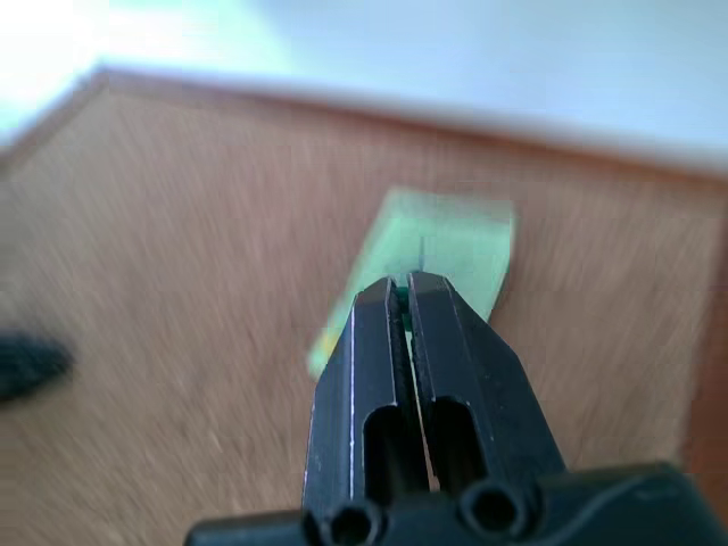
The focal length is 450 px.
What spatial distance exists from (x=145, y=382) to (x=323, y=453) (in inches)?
5.45

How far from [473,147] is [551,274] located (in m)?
0.07

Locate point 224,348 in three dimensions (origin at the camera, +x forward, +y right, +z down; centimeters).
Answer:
(17.7, -5.3, 3.0)

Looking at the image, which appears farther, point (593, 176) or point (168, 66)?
point (168, 66)

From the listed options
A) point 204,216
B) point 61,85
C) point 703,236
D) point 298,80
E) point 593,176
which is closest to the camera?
point 703,236

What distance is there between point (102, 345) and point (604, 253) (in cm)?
20.6

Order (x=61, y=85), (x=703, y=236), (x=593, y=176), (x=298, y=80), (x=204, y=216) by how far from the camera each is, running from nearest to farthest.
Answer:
(x=703, y=236) → (x=593, y=176) → (x=204, y=216) → (x=298, y=80) → (x=61, y=85)

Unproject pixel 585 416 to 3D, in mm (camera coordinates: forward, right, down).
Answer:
(139, 70, 45)

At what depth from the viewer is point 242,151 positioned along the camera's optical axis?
23.9 cm

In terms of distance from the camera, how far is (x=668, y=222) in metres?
0.17

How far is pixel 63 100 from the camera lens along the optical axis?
31.0 cm

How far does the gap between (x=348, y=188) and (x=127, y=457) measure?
5.57 inches

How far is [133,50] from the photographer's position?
0.34 m

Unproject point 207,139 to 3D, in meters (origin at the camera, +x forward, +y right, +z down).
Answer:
(0.250, -0.085, -0.075)

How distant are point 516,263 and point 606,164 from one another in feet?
0.21

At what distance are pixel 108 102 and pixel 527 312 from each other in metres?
0.29

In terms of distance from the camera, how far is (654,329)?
0.486 ft

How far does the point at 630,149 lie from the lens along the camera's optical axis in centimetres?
20.1

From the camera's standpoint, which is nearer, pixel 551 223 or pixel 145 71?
pixel 551 223

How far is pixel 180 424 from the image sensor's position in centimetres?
16.3

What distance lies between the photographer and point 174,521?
14.6 centimetres

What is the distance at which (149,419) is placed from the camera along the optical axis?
16.7 centimetres

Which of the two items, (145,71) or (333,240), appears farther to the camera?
(145,71)
